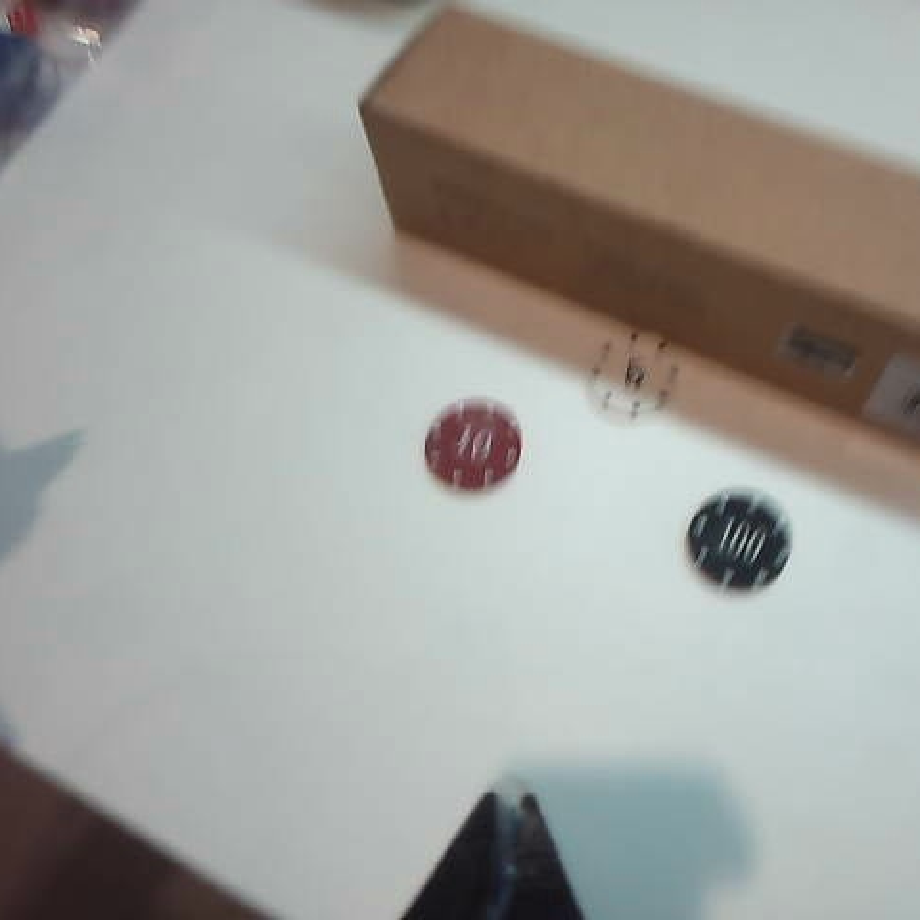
From the tips of the fingers, how far forward along the approach axis is the long brown rectangular box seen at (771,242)? Roughly is fine.
Roughly 234 millimetres.
From the tips of the fingers, how far is it to the dark red chip seen at (474,445)? Roughly is fine.
257 millimetres in a straight line.
distance gripper fingertips→the white chip seen at (631,374)? Roughly is fine.
Approximately 273 millimetres.
Whether the long brown rectangular box is to the gripper's right.
yes
how far left or right do the fingers have to go to be in line with the black chip seen at (742,537)
Roughly is fine.
About 63 millimetres to the right, I think.
